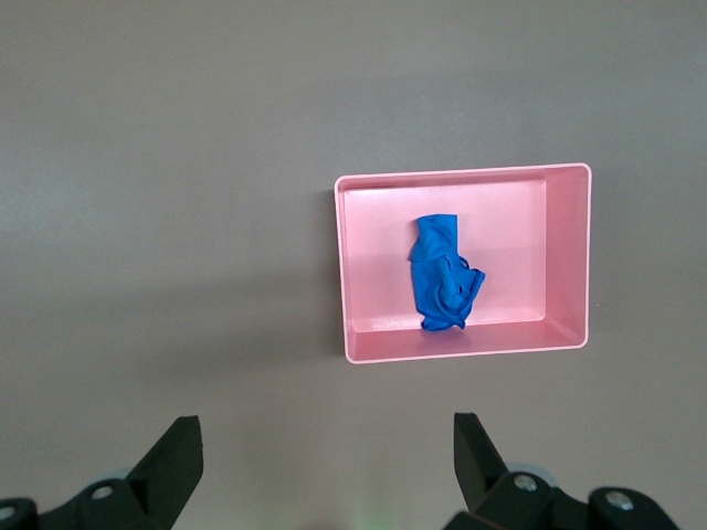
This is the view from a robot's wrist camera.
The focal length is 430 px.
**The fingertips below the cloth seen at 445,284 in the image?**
Yes.

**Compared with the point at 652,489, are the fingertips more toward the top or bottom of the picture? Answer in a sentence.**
The fingertips are closer to the top edge than the point at 652,489.

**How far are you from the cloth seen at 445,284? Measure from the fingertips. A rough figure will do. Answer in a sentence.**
Distance from the claw tips to the cloth seen at 445,284 is estimated at 43 centimeters.

